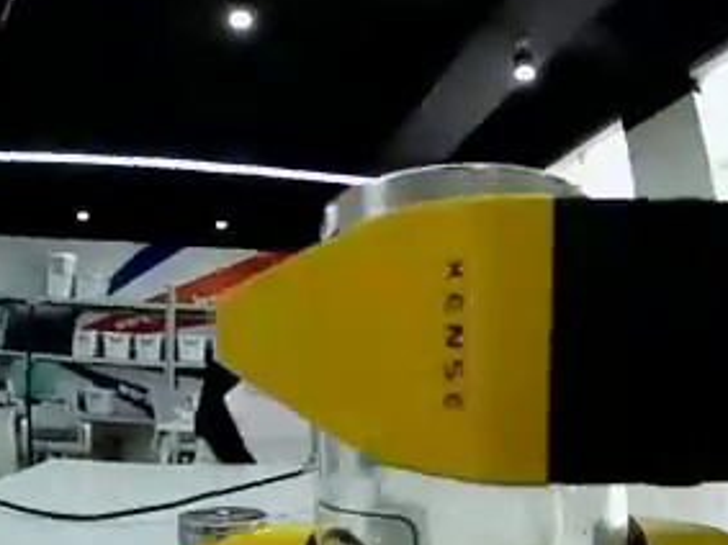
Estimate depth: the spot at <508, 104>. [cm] Approximately 351.7 cm.
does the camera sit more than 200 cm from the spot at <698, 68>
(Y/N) Y
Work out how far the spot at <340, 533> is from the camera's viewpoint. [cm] Around 8.4 cm.
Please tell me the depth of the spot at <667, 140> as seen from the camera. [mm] 2807 mm, roughly.
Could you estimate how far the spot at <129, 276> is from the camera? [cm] Approximately 517.6 cm.
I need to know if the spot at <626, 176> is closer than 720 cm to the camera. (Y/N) Y
